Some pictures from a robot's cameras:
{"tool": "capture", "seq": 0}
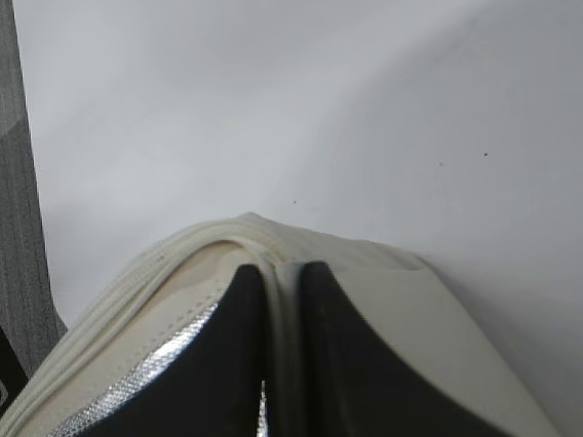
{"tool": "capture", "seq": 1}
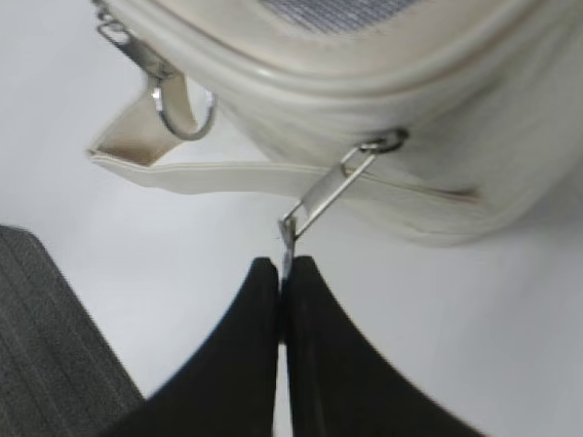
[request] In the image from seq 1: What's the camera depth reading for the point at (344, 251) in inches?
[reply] 9.0
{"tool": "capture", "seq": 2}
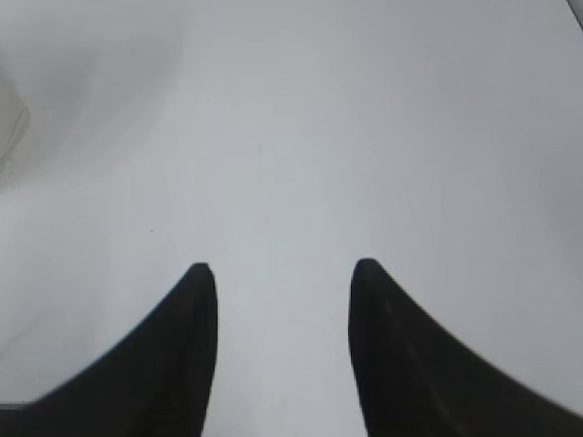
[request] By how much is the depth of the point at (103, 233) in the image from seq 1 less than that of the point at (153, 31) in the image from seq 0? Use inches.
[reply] 3.7
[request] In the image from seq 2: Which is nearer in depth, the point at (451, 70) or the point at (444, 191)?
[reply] point at (444, 191)
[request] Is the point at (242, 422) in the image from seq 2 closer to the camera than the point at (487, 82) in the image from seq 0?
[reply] No.
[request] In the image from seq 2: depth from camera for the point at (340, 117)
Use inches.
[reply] 15.6
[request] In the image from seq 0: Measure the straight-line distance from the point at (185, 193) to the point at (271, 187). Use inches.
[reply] 2.8
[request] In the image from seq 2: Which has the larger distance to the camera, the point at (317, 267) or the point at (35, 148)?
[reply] point at (35, 148)
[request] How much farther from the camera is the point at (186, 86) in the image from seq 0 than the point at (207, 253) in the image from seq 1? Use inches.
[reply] 3.8
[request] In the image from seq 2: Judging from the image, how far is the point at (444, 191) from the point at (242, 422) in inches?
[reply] 8.0
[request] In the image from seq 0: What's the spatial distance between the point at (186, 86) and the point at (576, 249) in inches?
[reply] 10.3
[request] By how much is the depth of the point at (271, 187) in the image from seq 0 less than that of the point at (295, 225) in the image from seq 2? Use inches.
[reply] 1.9
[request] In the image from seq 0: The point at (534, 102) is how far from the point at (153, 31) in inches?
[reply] 11.1
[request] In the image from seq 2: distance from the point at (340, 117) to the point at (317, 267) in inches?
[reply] 5.2
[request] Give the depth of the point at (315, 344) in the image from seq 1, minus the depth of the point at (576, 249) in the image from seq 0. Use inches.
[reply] -4.9
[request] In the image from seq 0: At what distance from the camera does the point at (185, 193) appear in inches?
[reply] 13.4
